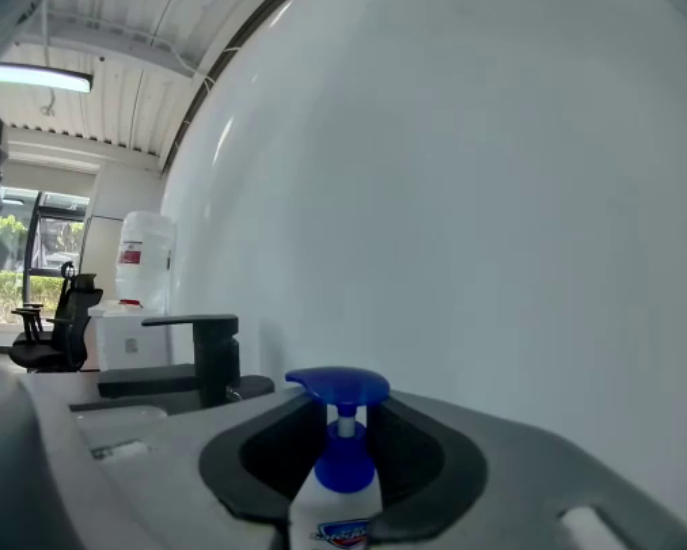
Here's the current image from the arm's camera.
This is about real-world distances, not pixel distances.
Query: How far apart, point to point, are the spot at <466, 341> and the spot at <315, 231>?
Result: 0.156 metres.
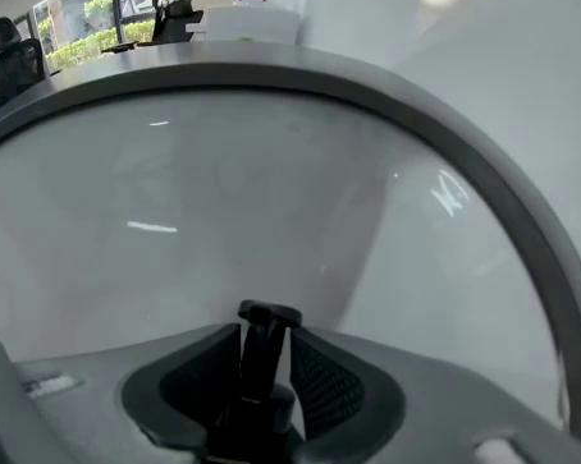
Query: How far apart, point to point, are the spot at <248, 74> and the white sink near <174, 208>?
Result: 0.069 metres.
